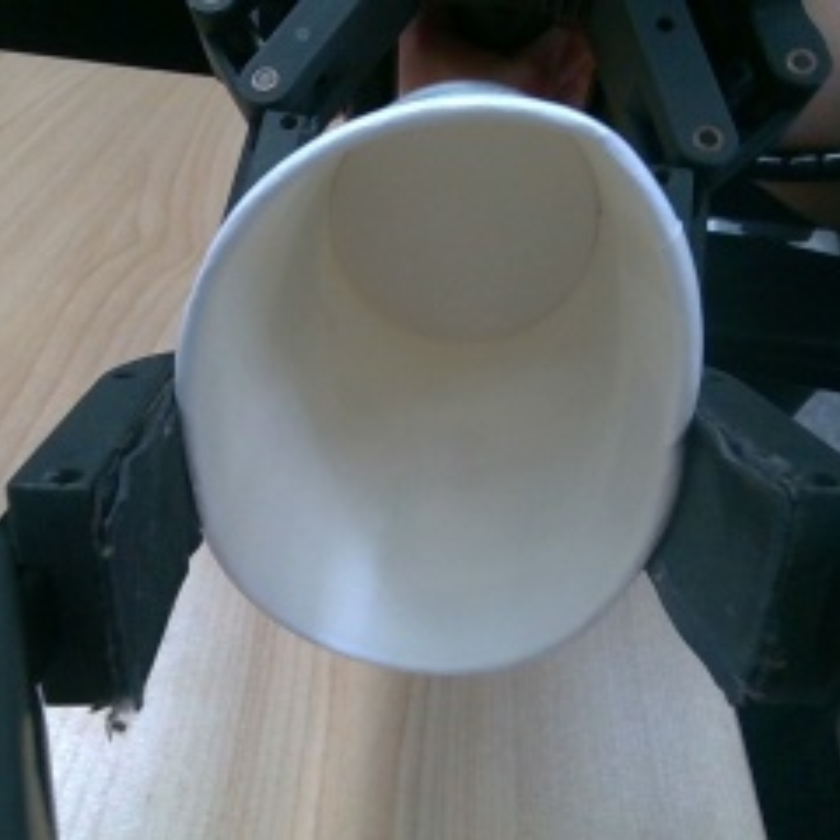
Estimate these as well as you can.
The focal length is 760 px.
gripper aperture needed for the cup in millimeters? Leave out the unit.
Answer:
60
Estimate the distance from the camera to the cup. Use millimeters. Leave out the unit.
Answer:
143
